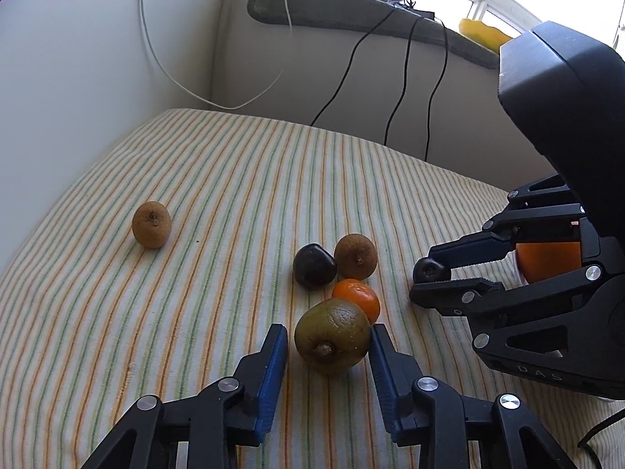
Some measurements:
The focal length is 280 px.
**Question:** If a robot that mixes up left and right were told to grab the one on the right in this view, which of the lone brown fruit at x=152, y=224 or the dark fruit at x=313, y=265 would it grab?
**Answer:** The lone brown fruit.

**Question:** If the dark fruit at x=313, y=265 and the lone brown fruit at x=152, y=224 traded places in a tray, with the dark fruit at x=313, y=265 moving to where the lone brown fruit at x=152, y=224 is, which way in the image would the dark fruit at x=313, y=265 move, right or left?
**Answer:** Left.

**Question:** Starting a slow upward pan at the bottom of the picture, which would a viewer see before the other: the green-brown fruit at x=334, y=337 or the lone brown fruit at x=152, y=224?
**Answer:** The green-brown fruit.

